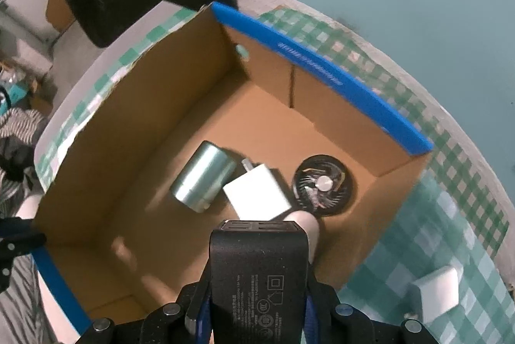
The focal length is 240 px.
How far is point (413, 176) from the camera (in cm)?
13.6
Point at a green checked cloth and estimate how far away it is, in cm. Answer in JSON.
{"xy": [431, 234], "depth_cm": 22.5}
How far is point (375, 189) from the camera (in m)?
0.204
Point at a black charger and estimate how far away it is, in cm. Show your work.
Location: (258, 261)
Opposite edges: (211, 293), (306, 293)
Size in pixels = 306 - 211 = 95 px
Physical size ≈ 3.8 cm
Distance = focal length · physical size / size in pixels = 240 · 3.8 / 95 = 9.6 cm
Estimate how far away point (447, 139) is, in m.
0.526
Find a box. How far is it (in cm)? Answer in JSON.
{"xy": [228, 81], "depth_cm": 26.1}
